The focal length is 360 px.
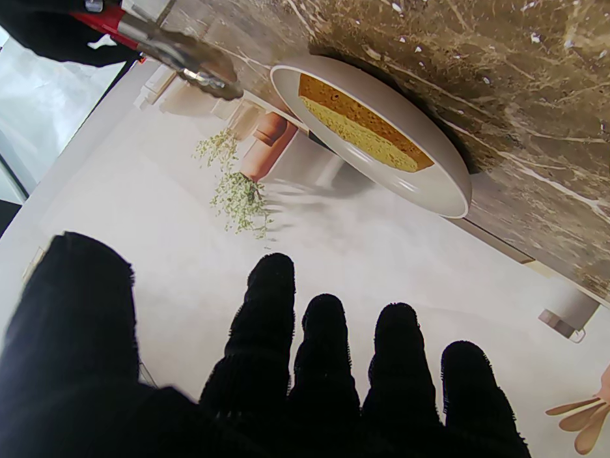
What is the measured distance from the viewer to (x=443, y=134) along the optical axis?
30.6cm

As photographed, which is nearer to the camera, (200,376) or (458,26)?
(458,26)

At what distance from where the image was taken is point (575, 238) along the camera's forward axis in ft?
1.136

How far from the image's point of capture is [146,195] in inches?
37.60

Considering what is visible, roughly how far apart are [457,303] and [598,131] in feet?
1.453

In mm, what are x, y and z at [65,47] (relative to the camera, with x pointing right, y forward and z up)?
(-263, 390, 199)

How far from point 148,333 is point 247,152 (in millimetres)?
497

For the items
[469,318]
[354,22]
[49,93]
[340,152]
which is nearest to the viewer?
[354,22]

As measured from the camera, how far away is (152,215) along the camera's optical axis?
0.932 m

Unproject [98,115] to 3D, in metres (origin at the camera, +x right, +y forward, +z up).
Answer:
(-0.690, 1.187, 0.378)

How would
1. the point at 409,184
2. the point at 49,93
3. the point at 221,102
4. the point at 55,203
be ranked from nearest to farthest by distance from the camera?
1. the point at 409,184
2. the point at 221,102
3. the point at 55,203
4. the point at 49,93

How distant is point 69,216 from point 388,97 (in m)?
1.104

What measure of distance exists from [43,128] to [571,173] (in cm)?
183.5

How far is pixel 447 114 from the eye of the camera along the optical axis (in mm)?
291

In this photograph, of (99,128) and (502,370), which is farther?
(99,128)

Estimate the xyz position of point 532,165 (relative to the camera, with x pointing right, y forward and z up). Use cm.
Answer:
(17.6, 27.5, 4.9)

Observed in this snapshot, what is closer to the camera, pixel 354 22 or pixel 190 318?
pixel 354 22

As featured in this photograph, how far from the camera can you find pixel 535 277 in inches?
21.90

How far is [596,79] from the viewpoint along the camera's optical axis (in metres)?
0.165

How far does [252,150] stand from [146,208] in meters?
0.344

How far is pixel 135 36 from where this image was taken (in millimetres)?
363

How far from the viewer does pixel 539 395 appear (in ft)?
1.673

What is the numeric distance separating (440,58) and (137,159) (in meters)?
0.966
